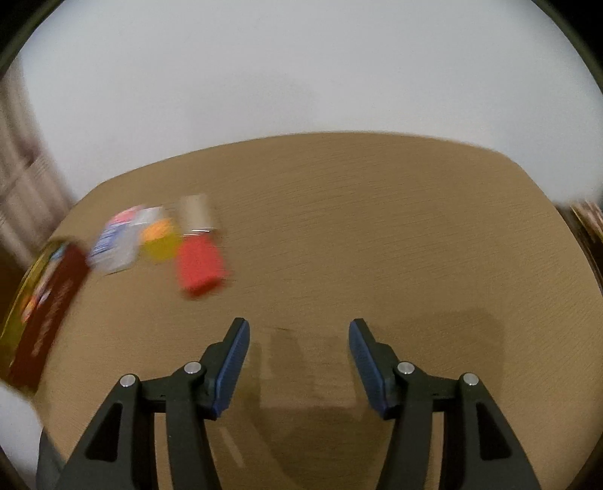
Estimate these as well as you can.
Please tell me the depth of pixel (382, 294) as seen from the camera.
163 mm.
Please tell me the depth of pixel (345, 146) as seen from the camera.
322 mm.
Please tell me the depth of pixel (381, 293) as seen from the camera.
164 mm.
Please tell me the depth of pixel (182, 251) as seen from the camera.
217 mm.
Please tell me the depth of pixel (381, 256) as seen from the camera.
185 mm.
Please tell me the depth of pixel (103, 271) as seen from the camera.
237 mm.
